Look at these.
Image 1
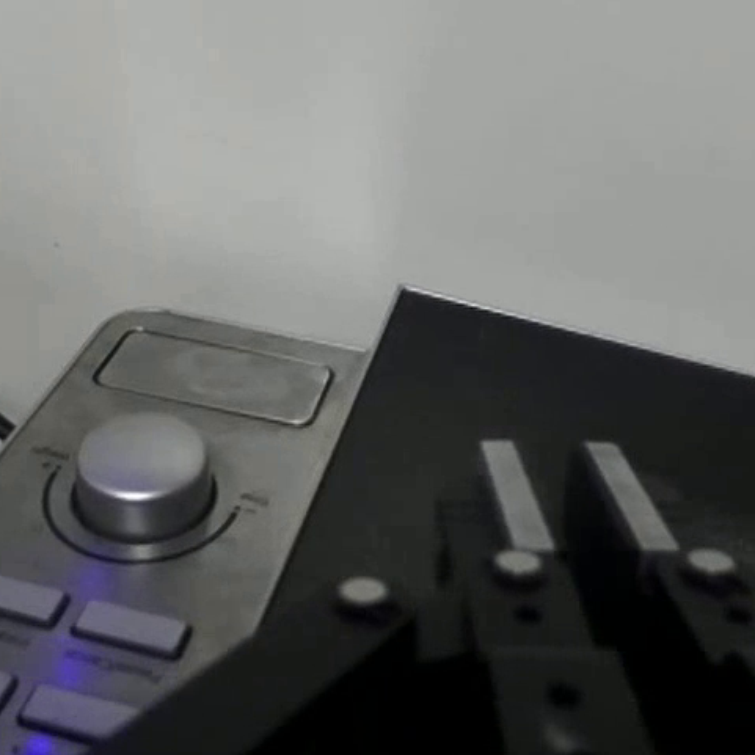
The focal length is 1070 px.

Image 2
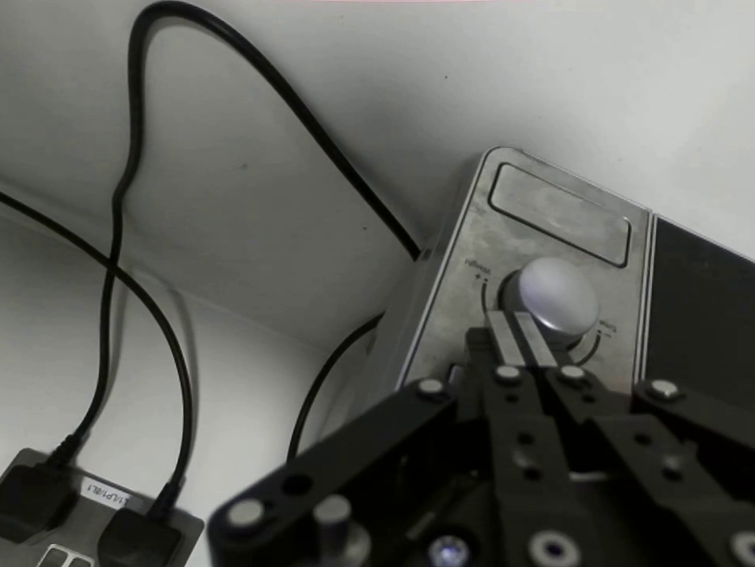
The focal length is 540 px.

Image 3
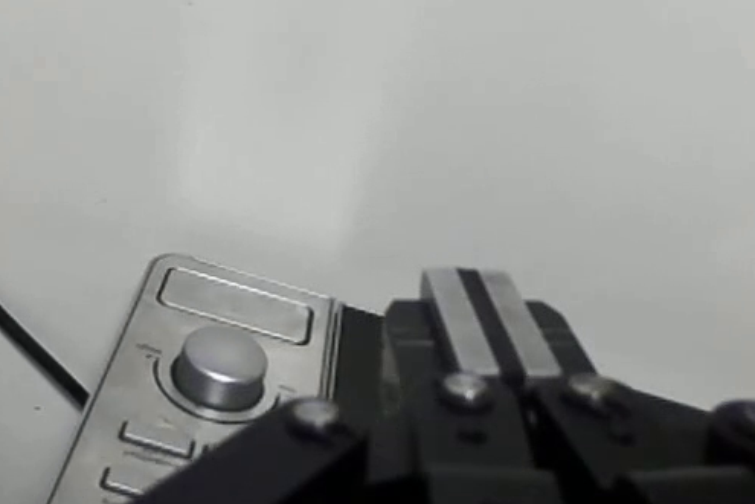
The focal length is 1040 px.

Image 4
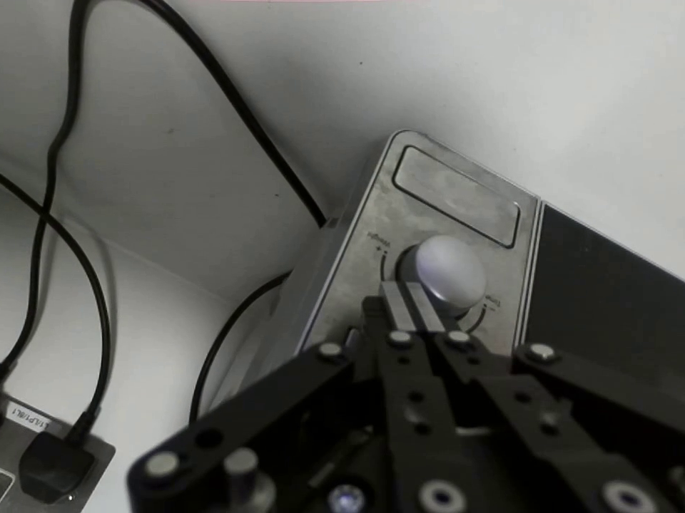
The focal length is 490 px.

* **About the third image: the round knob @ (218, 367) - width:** 3 centimeters
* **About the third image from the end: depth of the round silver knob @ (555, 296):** 18 centimeters
